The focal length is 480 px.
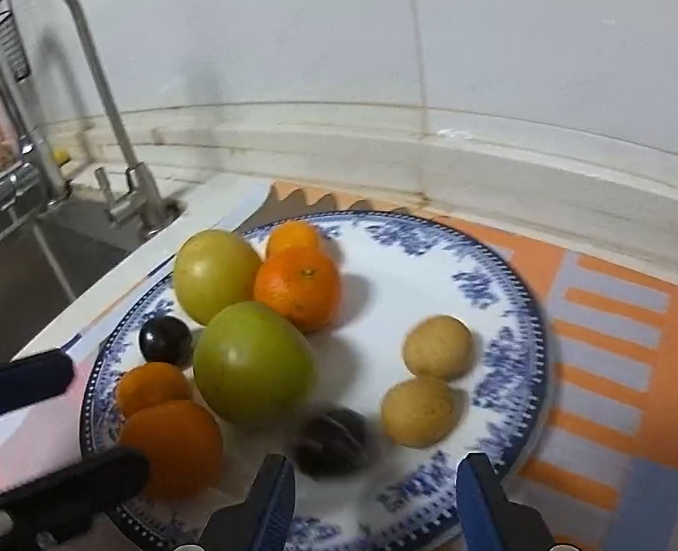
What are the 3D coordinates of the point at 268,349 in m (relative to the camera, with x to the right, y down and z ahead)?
(-0.025, 0.026, 0.166)

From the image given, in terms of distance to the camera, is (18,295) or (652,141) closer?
(652,141)

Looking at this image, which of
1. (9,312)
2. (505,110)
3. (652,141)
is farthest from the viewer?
(9,312)

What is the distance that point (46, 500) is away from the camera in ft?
0.30

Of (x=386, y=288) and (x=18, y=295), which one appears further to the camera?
(x=18, y=295)

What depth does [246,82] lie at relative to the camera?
36.6 centimetres

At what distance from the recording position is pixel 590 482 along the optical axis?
0.14 metres

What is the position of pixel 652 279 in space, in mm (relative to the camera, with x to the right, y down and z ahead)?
(160, -2, 206)

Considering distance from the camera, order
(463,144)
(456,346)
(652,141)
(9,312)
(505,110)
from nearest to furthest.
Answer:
1. (456,346)
2. (652,141)
3. (505,110)
4. (463,144)
5. (9,312)

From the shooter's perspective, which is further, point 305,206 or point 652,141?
point 305,206

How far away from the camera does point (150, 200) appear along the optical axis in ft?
1.24

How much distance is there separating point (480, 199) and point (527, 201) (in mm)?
31

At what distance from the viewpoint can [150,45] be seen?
40.5cm

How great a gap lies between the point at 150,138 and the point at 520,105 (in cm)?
38.6

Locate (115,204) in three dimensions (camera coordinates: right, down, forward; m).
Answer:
(-0.183, -0.062, 0.356)

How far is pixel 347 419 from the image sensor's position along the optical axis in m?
0.16

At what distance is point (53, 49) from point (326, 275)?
589 millimetres

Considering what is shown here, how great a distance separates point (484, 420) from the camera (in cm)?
16.1

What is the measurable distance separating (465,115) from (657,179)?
12.1 centimetres

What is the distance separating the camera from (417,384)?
0.16 m

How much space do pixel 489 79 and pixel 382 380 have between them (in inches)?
7.16

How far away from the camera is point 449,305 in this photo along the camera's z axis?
21.9cm

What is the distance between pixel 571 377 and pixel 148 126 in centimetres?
47.2
